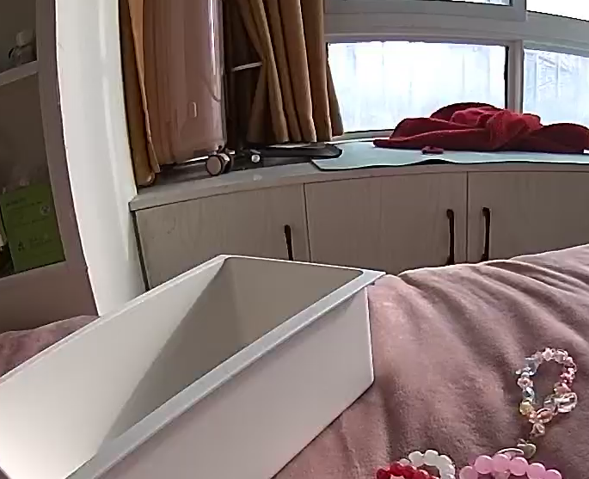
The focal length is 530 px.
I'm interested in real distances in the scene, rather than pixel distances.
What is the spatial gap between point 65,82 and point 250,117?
2.443 ft

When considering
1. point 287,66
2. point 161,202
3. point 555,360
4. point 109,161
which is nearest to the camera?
point 555,360

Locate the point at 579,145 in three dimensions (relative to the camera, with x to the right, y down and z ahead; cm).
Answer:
(74.8, -29.6, 128.7)

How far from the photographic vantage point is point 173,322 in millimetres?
457

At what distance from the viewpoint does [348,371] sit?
0.392m

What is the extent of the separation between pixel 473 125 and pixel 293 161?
532 millimetres

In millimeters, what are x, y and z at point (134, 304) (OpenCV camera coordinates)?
(-134, 47, 426)

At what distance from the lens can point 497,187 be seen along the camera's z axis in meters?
1.123

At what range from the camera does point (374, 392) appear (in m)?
0.409

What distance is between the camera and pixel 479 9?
5.253ft

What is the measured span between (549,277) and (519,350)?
7.31 inches

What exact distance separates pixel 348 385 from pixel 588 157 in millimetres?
1155

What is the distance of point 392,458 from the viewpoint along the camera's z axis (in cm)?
32.9

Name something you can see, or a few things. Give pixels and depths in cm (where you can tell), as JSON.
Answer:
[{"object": "empty white box", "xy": [174, 430], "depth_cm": 26.1}, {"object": "pastel bead strand", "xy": [548, 387]}, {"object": "red cloth", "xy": [492, 129], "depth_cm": 128.0}, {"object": "white bead bracelet", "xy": [433, 462]}]

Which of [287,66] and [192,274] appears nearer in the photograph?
[192,274]

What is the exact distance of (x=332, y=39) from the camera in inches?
63.16

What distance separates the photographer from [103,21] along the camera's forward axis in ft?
3.006

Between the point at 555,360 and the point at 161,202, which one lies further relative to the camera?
the point at 161,202
